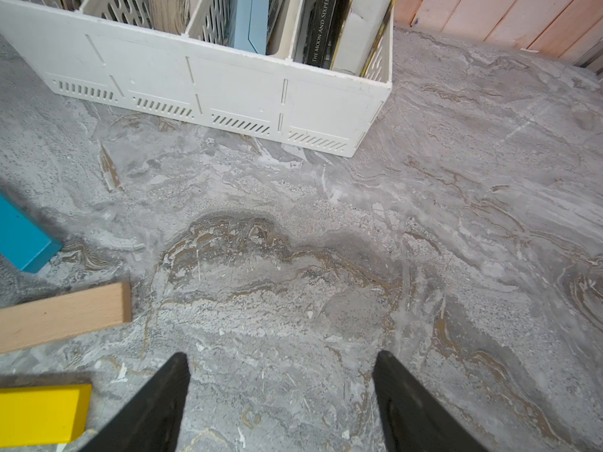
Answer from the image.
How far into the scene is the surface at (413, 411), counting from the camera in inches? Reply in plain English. The distance between the lens and the surface at (413, 411) is 2.8 in.
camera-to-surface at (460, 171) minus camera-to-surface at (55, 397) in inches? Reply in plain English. Behind the surface at (55, 397), at a greater camera distance, sits the surface at (460, 171), by 5.5 in.
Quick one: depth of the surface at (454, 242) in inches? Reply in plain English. The surface at (454, 242) appears at a camera distance of 10.8 in.
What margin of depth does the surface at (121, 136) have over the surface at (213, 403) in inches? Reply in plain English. From the camera, the surface at (121, 136) is more distant than the surface at (213, 403) by 2.3 in.
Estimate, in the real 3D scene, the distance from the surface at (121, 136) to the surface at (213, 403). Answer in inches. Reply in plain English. Taking depth into account, the surface at (121, 136) and the surface at (213, 403) are 10.0 in apart.
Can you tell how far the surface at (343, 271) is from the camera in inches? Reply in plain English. The surface at (343, 271) has a depth from the camera of 9.7 in.
